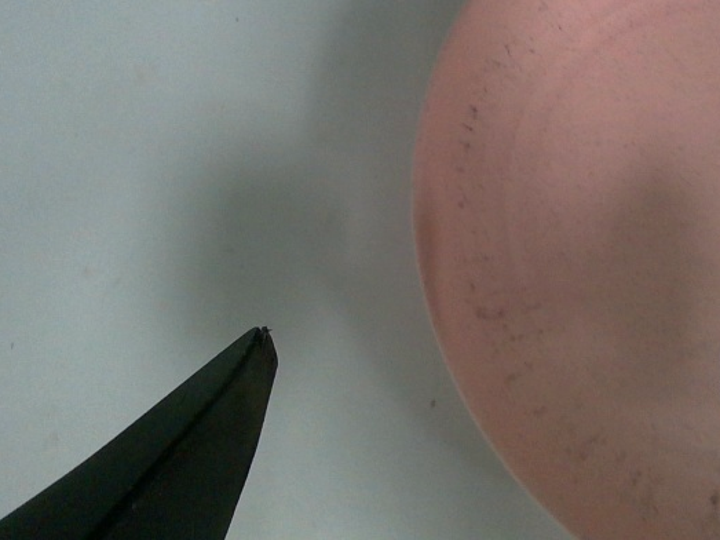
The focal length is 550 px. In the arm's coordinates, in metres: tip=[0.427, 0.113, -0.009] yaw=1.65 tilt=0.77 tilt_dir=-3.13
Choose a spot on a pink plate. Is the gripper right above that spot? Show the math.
Pink plate: pixel (658, 196)
Where the gripper would land: (456, 339)
Gap right in the image ≈ 0.063 m
Gap up in the image ≈ 0.044 m
Image right, in the arm's axes = (cos(yaw), sin(yaw)) = (cos(1.65), sin(1.65)) = (-0.079, 0.997)
Image up, in the arm's axes = (-sin(yaw), cos(yaw)) = (-0.997, -0.079)
Move = gap right * image right + gap up * image up = 0.063 * (-0.079, 0.997) + 0.044 * (-0.997, -0.079) = (-0.049, 0.059) m
Goal = tip + move = (0.427, 0.113) + (-0.049, 0.059) = (0.378, 0.172) m
Distance to move = sqrt((-0.049)^2 + 0.059^2) = 0.077 m
Lined up (within 0.02 m)? 0.077 >= 0.02, so no
